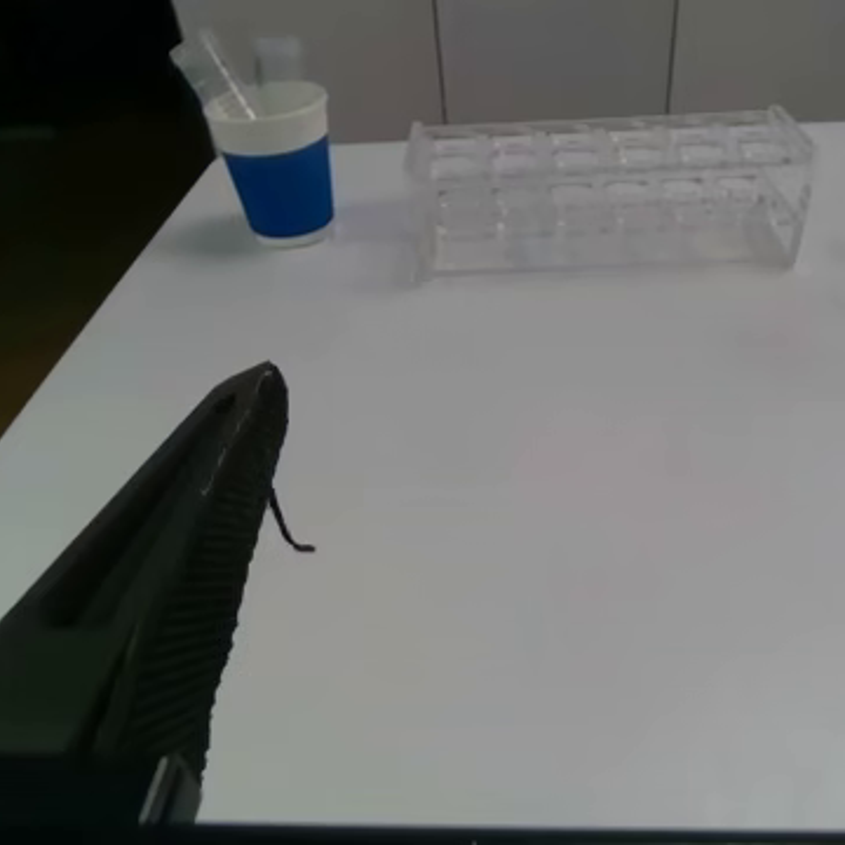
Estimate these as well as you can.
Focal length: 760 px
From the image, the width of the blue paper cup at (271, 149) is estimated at 6.4 centimeters.
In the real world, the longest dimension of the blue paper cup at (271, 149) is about 10.4 centimeters.
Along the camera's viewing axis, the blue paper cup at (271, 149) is 47.3 centimeters out.
